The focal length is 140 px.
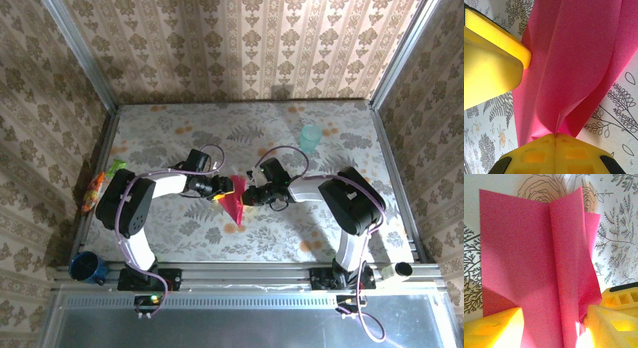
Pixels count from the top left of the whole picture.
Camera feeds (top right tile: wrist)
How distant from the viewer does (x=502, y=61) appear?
0.07 metres

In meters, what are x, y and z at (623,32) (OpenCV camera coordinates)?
(0.036, -0.027, 0.069)

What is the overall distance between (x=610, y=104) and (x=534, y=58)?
7.2 centimetres

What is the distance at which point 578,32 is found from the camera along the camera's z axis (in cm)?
8.3

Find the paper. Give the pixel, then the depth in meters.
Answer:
(581, 54), 0.083 meters

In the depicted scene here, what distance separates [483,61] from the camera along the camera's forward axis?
0.06 m

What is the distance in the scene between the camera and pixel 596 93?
8.0cm

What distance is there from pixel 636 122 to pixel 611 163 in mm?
25

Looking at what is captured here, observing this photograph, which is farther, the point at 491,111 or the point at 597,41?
the point at 491,111

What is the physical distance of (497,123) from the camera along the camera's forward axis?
173 mm

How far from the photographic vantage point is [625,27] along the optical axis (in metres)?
0.07

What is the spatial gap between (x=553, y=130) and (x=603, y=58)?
0.06 metres

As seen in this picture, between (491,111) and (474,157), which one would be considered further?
(474,157)

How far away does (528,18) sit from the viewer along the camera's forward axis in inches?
4.90

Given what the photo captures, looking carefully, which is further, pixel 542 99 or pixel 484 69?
pixel 542 99

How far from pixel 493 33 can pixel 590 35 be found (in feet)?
0.26

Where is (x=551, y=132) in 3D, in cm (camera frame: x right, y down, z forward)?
(0.0, 3.2, 9.8)

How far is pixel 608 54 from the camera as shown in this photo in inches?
2.91
